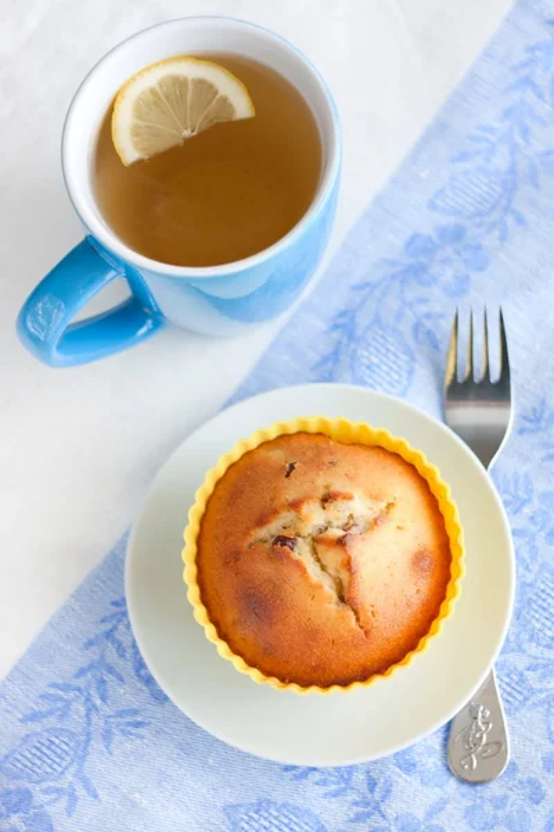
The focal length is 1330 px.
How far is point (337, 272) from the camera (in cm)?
45.3
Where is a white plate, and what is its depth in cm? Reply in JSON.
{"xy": [334, 712], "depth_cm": 41.0}
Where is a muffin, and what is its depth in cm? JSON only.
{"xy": [323, 556], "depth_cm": 38.2}
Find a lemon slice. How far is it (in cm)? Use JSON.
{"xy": [175, 106], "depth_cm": 38.7}
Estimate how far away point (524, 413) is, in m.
0.446
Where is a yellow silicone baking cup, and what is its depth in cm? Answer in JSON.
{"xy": [341, 436], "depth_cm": 41.4}
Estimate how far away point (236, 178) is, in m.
0.393
